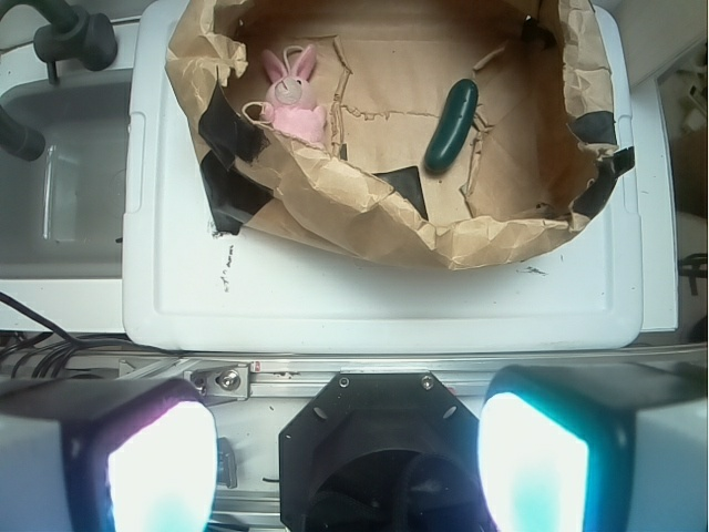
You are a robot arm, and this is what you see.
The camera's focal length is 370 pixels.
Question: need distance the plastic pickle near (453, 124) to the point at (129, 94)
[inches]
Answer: Somewhere around 10.7 inches.

